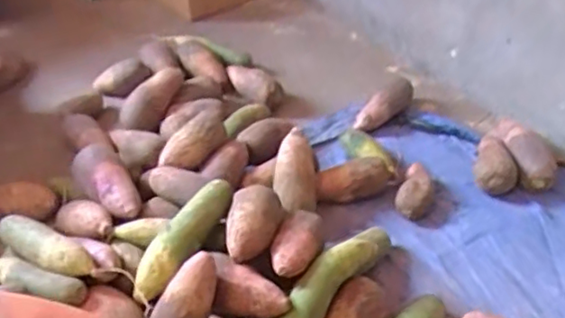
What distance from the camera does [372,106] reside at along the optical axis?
130.1 centimetres

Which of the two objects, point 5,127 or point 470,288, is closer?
point 470,288

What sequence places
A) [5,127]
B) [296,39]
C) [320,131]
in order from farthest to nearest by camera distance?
1. [296,39]
2. [320,131]
3. [5,127]

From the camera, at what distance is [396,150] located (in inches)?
50.21

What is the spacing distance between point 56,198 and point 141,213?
0.163 meters

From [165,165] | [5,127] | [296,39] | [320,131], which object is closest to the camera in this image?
[165,165]

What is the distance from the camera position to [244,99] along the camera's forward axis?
4.428 feet

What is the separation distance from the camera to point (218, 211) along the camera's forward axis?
3.104ft

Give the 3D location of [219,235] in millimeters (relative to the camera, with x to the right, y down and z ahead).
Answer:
(-97, 118, 969)

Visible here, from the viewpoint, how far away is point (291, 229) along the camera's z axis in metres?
0.911

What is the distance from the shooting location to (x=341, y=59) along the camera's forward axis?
1.549 metres

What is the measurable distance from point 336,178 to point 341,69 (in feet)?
1.635

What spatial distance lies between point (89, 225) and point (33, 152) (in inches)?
11.56

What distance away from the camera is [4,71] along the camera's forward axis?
4.248 feet

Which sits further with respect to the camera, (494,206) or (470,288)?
(494,206)

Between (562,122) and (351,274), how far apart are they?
1.917ft

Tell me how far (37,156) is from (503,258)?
0.856 meters

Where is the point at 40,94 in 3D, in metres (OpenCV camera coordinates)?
(-0.526, -0.141, 1.370)

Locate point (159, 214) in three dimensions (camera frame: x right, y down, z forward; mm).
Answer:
(-193, 87, 988)

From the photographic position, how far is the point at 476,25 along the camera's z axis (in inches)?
50.97

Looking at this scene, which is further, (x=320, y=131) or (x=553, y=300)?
(x=320, y=131)

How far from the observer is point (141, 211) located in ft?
3.292

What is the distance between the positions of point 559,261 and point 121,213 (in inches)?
27.88
